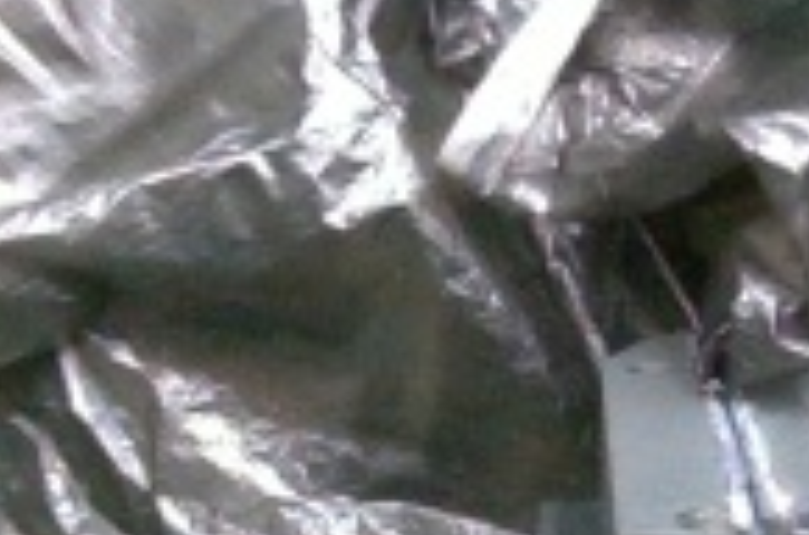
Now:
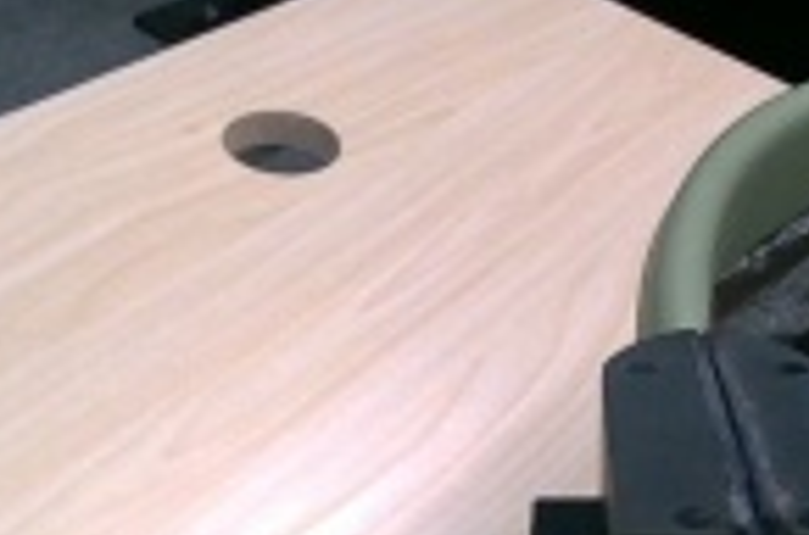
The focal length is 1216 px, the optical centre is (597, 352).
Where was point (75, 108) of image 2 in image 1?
out of view
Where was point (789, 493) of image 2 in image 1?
on the gripper
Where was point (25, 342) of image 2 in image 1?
out of view
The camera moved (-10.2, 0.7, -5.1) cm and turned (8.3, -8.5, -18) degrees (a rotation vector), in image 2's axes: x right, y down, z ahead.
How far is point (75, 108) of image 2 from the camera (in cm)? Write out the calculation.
Match in image 1: out of view, so can't triangulate
Estimated depth ≈ 51.1 cm
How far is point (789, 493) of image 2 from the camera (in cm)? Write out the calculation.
Match in image 1: it moves with the camera, so can't triangulate
Estimated depth ≈ 8.6 cm
